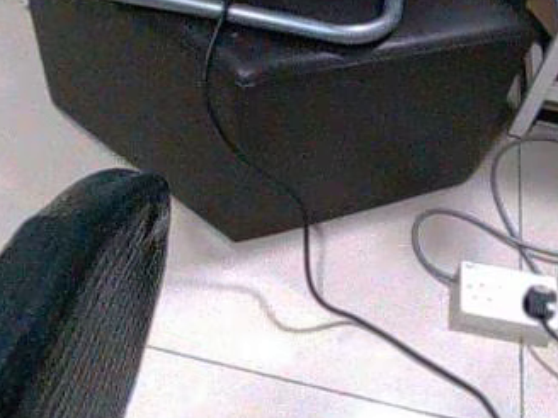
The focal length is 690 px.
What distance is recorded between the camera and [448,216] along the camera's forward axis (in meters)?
1.039

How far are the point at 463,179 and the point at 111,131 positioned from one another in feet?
1.761

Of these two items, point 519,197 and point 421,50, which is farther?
point 519,197

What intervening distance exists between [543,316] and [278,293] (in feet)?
1.154

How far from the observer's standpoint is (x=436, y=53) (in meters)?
0.811

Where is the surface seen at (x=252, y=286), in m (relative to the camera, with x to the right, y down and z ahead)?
(-0.033, 0.101, 0.952)

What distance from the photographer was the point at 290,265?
971 mm

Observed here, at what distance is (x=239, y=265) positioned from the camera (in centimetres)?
96.8

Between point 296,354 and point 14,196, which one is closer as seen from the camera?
point 296,354

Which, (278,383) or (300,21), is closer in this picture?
(300,21)

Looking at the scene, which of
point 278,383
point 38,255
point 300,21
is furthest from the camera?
point 278,383

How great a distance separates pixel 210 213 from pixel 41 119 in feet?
1.065

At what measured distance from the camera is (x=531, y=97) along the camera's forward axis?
1.091 meters

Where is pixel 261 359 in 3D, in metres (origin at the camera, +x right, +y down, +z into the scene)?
(-0.020, 0.185, 0.896)

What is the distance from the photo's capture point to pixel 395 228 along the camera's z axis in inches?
39.94

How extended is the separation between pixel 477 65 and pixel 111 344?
0.839 metres

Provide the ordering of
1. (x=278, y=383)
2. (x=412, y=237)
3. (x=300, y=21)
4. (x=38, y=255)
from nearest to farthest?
(x=38, y=255) < (x=300, y=21) < (x=278, y=383) < (x=412, y=237)

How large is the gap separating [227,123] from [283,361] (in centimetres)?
30.7

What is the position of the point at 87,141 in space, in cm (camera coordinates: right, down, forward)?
(-28.7, -10.3, 107.8)

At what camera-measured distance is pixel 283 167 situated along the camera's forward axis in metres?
0.881

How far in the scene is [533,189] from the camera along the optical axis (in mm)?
1084

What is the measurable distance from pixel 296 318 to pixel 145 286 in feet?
2.757

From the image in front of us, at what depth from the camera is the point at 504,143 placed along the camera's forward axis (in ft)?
3.717
